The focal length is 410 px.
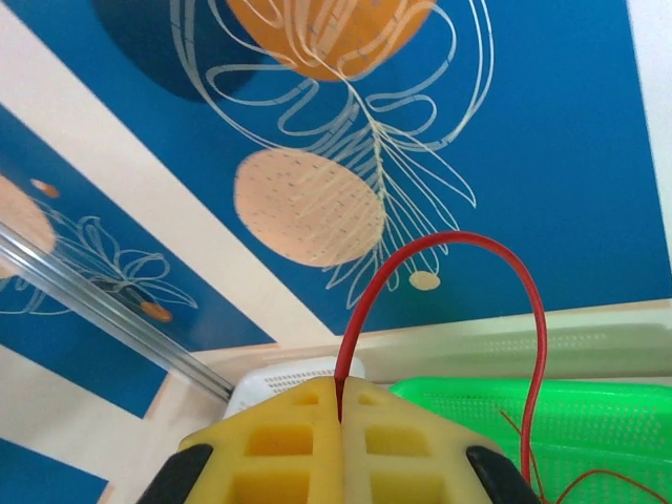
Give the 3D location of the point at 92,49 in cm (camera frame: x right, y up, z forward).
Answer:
(-21.4, 17.9, 36.2)

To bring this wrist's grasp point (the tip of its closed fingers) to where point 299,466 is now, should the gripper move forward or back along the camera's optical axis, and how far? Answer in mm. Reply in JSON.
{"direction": "back", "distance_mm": 34}

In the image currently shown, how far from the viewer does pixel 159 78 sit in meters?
0.37

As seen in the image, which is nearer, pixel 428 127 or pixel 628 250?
pixel 428 127

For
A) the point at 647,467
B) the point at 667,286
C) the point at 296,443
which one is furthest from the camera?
the point at 647,467

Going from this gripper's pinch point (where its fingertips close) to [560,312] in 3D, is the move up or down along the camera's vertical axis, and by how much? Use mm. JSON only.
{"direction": "down", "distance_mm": 34}

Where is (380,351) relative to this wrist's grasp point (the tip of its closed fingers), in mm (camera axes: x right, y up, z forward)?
(70, -118, 539)

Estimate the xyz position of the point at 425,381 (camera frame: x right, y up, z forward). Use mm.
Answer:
(118, -167, 529)

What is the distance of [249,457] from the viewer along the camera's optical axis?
0.204 ft

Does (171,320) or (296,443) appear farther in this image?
(171,320)

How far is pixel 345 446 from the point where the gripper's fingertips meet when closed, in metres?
0.03

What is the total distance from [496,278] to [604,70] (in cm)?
23.0

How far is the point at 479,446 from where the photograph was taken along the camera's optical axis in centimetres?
6.4

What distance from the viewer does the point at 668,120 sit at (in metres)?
0.28

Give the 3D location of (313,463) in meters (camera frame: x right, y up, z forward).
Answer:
(-0.003, -0.031, 0.060)

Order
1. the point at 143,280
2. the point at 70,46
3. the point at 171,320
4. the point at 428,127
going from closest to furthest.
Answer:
the point at 428,127, the point at 70,46, the point at 143,280, the point at 171,320

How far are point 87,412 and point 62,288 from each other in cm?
21.8

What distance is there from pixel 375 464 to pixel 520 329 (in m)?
0.50

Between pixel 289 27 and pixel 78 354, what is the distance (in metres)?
0.67

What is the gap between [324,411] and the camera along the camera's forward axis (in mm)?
75

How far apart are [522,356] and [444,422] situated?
53.0 cm

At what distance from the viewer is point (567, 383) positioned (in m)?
0.43

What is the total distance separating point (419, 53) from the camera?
292mm

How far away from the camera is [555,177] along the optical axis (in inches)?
13.23

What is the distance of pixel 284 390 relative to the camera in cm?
71.4

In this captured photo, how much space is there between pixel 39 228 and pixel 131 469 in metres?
0.46

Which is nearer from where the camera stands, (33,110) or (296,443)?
(296,443)
